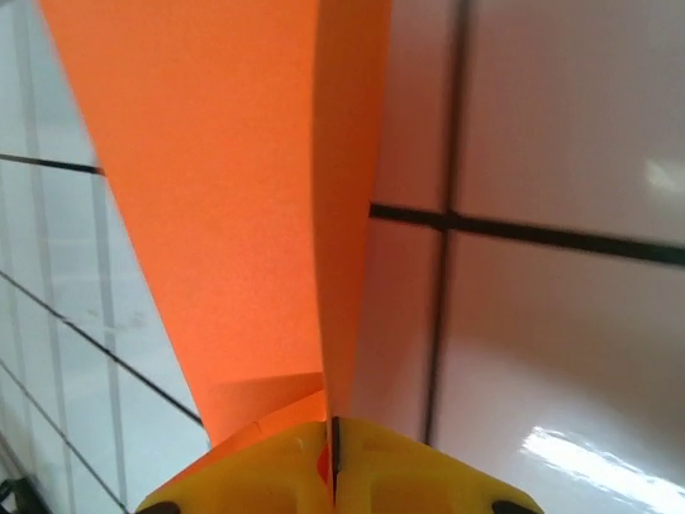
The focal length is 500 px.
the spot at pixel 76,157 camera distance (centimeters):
26.3
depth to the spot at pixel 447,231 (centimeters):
11.6
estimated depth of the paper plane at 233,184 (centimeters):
9.3
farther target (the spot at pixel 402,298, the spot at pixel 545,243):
spot at pixel 402,298
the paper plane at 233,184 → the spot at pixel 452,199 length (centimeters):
5.0
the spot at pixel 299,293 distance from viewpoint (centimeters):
9.7
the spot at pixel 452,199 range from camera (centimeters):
11.4
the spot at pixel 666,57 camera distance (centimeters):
8.4
